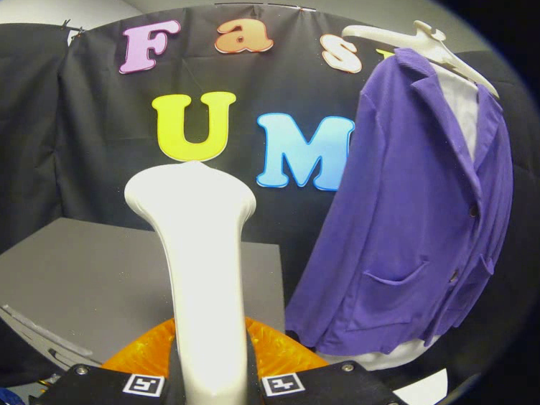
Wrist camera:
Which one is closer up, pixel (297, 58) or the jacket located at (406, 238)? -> the jacket located at (406, 238)
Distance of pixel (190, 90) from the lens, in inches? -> 29.1 in
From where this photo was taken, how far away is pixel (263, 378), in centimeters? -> 6.2 cm
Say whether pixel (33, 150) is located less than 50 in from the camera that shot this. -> yep
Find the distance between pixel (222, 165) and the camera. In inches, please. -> 32.8 in
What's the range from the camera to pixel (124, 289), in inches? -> 9.7 in
